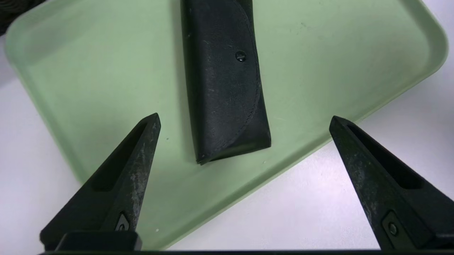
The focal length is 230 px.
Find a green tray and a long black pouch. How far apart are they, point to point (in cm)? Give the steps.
Green tray: pixel (88, 88), depth ~ 22.9 cm
Long black pouch: pixel (223, 78), depth ~ 19.2 cm
Difference in the image plane ~ 13.6 cm
Depth difference = 22.9 - 19.2 = 3.7 cm
Straight-line distance = sqrt(difference in the image plane**2 + depth difference**2) = sqrt(13.6**2 + 3.7**2) = 14.1 cm
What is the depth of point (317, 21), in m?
0.239
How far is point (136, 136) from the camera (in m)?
0.101
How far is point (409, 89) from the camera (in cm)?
23.4
